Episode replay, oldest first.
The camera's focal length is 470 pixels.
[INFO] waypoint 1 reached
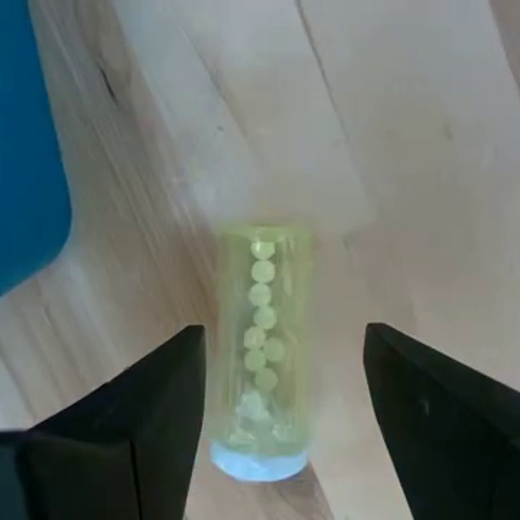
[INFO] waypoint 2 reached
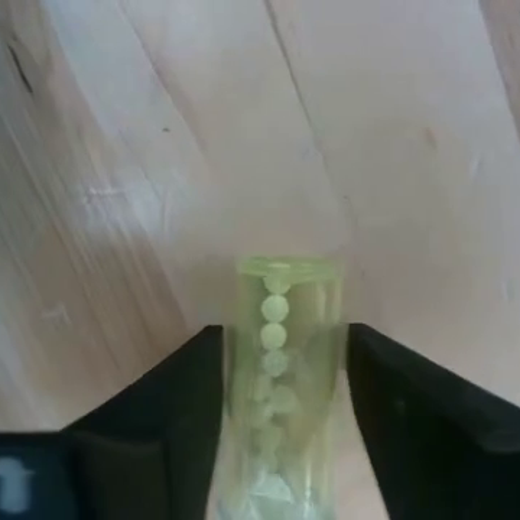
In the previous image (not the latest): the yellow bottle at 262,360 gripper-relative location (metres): 0.006 left, then 0.013 down, then 0.016 forward
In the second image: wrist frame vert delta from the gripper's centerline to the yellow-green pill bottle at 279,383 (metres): 0.008 down
